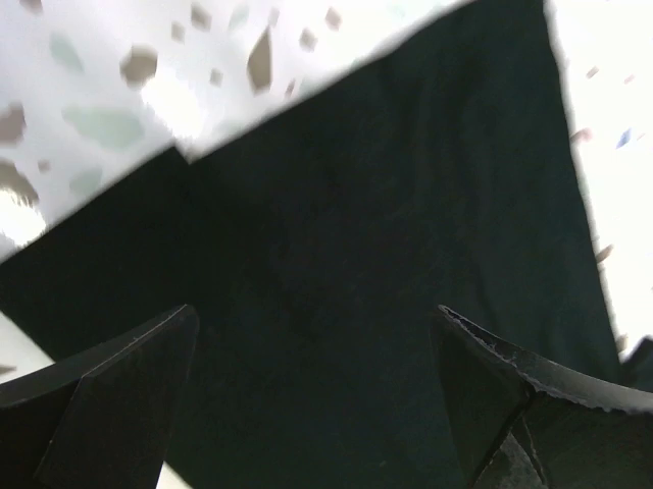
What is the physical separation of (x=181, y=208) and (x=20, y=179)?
71 millimetres

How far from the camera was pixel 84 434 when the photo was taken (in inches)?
3.14

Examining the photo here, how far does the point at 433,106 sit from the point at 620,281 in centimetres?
28.2

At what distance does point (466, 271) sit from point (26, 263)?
0.274 m

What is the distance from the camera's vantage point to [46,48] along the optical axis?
178 millimetres

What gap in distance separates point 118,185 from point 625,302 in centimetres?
45.9

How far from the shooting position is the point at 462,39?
0.857 ft

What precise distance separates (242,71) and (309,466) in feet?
0.849

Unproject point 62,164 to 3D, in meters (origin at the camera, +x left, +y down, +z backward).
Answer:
(0.130, -0.040, -0.189)

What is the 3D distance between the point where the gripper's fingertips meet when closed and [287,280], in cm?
9.9

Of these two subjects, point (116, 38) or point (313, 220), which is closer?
point (116, 38)

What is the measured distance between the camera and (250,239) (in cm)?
23.1

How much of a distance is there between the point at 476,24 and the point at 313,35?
118 millimetres

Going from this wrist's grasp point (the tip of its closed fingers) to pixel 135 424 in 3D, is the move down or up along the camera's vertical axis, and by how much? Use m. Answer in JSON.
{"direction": "down", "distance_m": 0.021}

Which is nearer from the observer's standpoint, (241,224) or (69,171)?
(69,171)

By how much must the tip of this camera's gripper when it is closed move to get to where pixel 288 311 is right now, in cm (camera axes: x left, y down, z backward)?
(2.0, 1.5, -10.1)

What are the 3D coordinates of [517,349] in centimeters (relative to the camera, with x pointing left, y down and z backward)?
(-4.6, 2.5, -9.8)

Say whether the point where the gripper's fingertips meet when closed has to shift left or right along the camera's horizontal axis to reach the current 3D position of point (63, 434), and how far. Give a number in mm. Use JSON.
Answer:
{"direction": "left", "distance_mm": 42}

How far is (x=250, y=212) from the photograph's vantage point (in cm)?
22.8

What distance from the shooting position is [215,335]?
23.3cm

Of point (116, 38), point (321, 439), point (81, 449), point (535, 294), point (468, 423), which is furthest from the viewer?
point (535, 294)

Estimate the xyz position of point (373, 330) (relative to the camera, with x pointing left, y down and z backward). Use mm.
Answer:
(-28, 58, -278)

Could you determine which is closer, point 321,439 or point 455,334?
point 455,334

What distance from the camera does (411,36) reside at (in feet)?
0.815

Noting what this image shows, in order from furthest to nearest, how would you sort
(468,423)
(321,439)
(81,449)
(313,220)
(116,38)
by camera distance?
1. (321,439)
2. (313,220)
3. (116,38)
4. (468,423)
5. (81,449)

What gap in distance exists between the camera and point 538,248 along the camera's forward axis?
0.329m

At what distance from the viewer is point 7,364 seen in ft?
0.636
